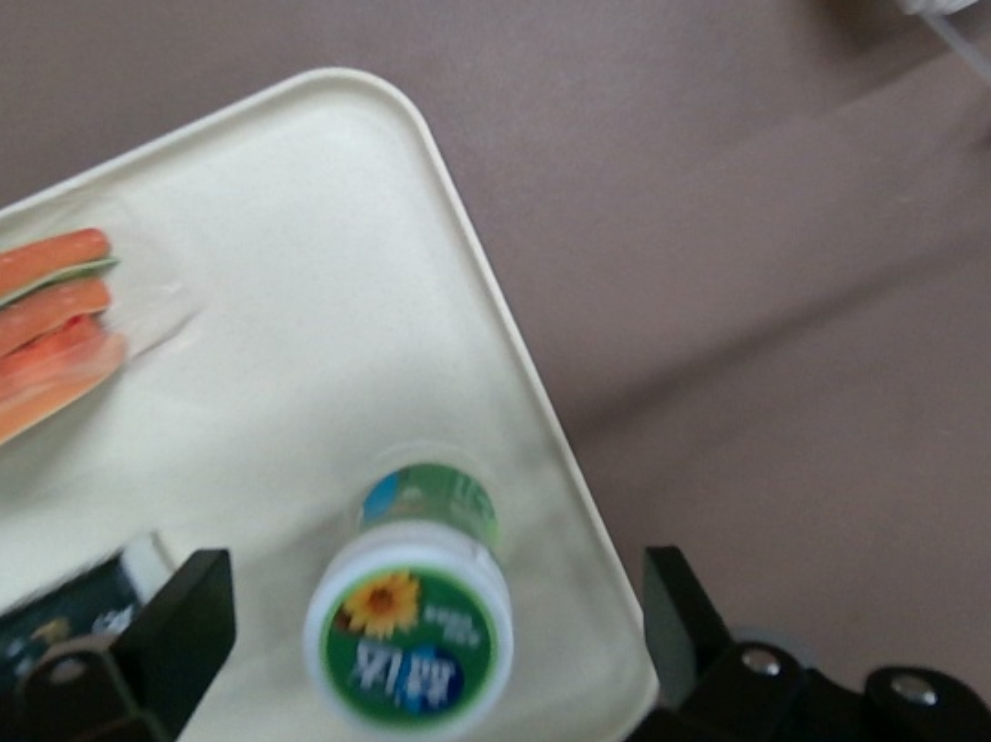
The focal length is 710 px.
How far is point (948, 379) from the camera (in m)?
0.262
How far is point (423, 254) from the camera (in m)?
0.253
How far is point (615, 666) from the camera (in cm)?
26.3
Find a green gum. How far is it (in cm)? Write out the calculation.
Position in the image: (410, 635)
Opposite edges: (311, 601), (511, 601)
Size in the image = 511 - 311 = 200 px
Real size: about 5.0 cm
Depth = focal length * real size / size in the image = 710 * 5.0 / 200 = 17.8 cm
